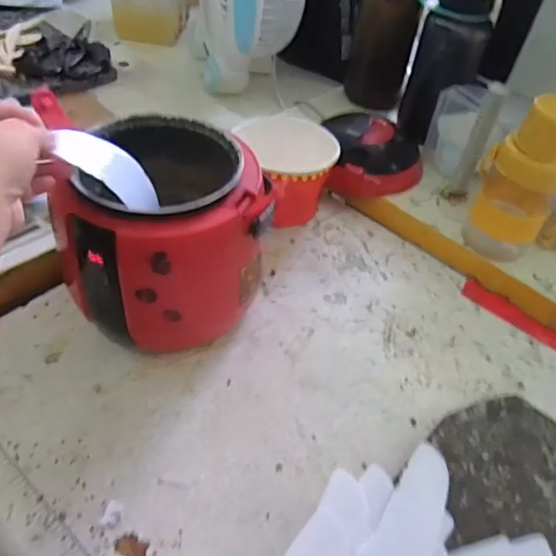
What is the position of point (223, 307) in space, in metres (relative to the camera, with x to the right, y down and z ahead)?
(-0.049, 0.026, 0.480)

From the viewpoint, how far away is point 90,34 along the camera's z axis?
864 mm

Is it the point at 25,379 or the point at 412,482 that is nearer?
the point at 412,482

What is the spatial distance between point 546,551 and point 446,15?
1.993 ft

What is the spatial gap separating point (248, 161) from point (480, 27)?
0.41 m

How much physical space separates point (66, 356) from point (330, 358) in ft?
0.82

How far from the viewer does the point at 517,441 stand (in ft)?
1.48

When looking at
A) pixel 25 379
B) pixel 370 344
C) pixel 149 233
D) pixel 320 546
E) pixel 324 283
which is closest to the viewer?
pixel 320 546

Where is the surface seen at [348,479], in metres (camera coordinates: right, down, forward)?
(0.056, 0.158, 0.406)

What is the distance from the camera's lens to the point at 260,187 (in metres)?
0.46

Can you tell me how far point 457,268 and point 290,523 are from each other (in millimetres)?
374

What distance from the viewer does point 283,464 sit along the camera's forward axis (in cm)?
44.4

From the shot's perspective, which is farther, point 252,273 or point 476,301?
point 476,301

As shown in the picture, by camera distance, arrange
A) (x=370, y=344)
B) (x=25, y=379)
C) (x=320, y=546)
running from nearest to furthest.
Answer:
(x=320, y=546) < (x=25, y=379) < (x=370, y=344)

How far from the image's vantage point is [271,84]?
0.88 metres

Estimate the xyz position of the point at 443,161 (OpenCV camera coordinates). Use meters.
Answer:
(0.230, -0.162, 0.718)

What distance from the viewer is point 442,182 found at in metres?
0.70

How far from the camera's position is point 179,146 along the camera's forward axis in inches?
21.08

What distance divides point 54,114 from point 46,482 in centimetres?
31.0

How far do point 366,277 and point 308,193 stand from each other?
0.12 m

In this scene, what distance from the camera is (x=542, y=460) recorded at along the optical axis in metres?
0.44

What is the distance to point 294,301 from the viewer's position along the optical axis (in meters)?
0.57

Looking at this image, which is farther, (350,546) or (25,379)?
(25,379)
